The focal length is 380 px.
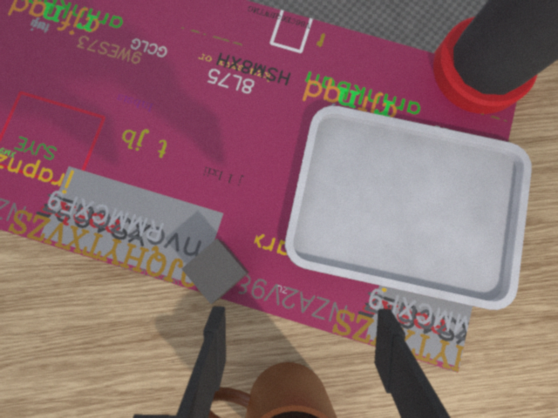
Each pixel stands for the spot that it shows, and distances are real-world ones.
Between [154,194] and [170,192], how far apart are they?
1.4 cm

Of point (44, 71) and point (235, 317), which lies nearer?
point (235, 317)

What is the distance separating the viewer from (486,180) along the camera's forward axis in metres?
0.340

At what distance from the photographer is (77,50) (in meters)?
0.359

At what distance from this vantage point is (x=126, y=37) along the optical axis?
36.1cm

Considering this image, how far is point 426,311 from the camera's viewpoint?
32.5cm

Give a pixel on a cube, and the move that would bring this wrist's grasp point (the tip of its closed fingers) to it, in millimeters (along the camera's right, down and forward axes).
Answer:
(214, 271), offset (-60, -7, 128)

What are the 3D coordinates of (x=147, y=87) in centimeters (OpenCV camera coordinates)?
(-12.4, -11.5, 35.4)

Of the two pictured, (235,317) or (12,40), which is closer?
(235,317)

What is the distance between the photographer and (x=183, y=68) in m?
0.357

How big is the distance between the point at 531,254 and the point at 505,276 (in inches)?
1.42

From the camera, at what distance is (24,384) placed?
0.313 m

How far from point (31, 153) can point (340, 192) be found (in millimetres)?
283

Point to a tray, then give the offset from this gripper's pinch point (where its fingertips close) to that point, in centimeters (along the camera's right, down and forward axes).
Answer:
(411, 207), offset (10.9, -5.7, 17.2)

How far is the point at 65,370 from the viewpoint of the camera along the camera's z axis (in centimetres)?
31.5

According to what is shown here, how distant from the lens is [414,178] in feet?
1.115

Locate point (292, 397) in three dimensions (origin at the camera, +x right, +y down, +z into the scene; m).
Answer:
(0.008, 0.116, 0.231)

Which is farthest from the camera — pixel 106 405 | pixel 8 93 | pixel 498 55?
pixel 8 93

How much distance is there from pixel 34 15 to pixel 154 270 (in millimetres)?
276
